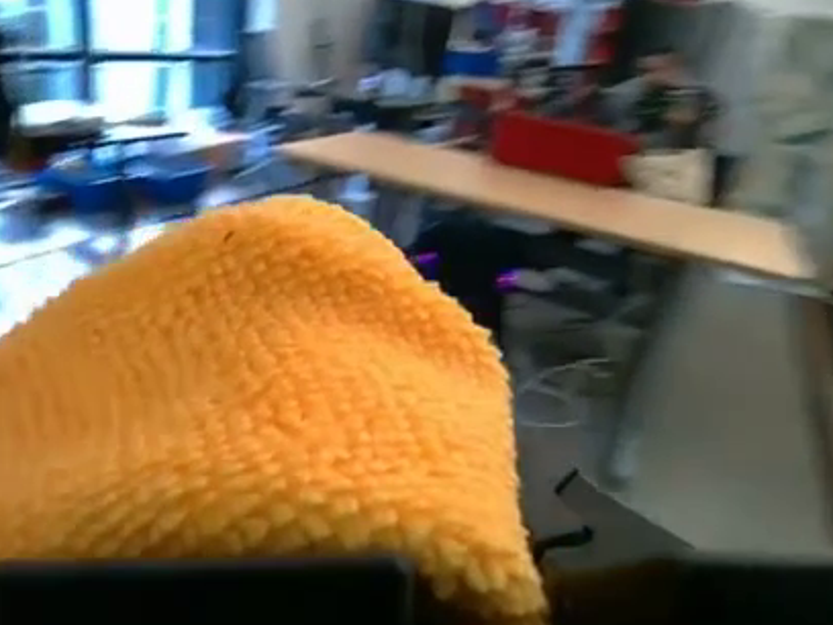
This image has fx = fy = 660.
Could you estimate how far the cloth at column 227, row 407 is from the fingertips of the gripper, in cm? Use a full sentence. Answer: Distance from the claw tips to the cloth at column 227, row 407 is estimated at 4.6 cm.
